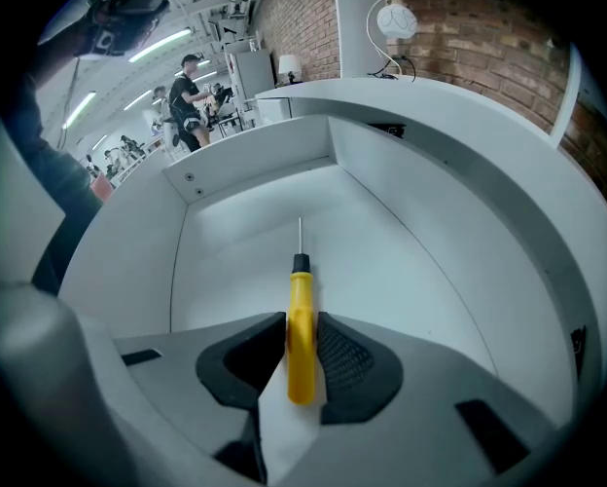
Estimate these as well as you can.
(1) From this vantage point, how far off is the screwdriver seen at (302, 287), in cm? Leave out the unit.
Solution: 11.7
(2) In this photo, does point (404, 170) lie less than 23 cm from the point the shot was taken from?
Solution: yes
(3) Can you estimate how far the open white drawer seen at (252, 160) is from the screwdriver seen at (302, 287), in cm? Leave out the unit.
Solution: 23.0
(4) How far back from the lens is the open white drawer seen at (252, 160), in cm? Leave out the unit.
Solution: 22.8
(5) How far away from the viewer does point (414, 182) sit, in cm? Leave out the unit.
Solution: 11.6
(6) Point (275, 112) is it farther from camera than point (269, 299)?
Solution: yes
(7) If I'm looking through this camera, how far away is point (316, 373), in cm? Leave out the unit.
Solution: 10.0
